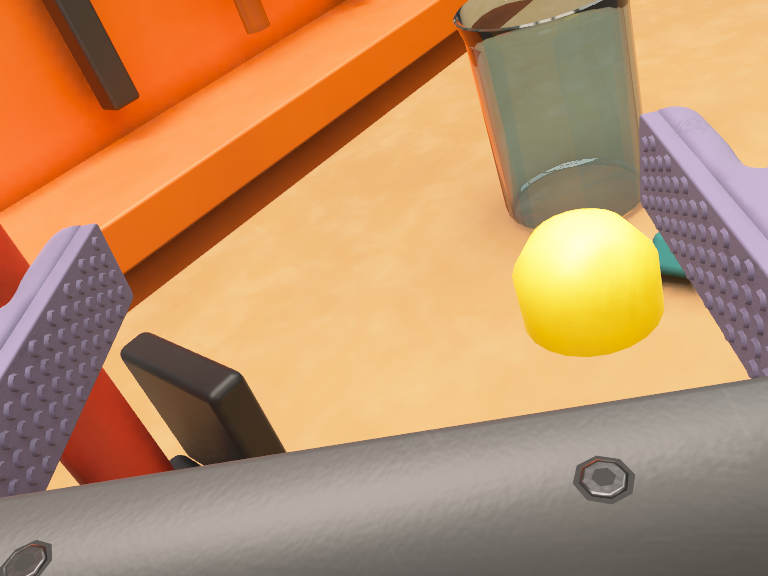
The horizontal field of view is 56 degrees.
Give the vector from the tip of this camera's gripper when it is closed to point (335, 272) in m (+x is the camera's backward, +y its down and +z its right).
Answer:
(-0.388, 0.004, -0.033)

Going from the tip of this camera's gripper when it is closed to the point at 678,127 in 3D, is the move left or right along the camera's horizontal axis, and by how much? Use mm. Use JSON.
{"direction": "right", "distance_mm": 56}

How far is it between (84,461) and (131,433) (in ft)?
0.042

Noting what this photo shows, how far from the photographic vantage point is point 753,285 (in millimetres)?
100

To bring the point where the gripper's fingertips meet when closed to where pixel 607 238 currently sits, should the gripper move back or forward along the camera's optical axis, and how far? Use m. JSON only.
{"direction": "forward", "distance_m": 0.020}

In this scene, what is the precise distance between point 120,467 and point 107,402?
19 millimetres

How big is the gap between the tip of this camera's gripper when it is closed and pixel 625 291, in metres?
0.064

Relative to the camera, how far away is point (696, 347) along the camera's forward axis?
0.372 m

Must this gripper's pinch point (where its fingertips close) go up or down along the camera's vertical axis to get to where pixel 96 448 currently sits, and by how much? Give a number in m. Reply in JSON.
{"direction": "down", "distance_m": 0.056}

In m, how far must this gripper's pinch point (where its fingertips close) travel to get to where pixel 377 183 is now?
0.492

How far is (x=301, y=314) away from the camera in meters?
0.509

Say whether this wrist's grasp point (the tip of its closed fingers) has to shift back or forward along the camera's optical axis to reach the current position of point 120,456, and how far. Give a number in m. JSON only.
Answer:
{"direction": "forward", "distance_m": 0.036}

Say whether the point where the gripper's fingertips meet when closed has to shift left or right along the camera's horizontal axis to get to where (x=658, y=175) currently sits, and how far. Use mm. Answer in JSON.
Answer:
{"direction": "right", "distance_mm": 54}

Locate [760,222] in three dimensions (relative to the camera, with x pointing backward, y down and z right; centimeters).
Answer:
(-10.3, -0.9, 5.3)

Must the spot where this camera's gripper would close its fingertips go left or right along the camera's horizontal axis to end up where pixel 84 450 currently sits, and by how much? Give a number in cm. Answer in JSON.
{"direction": "left", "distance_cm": 7.2}

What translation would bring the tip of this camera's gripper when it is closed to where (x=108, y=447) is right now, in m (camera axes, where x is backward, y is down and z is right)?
(-0.033, 0.056, -0.067)

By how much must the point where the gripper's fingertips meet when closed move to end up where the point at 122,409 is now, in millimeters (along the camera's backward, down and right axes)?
(-37, 47, -64)

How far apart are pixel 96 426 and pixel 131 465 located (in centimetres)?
1.6

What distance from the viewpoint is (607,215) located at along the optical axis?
0.180 m

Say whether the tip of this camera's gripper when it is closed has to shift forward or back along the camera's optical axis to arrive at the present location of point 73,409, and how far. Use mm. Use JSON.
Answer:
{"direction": "back", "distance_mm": 21}
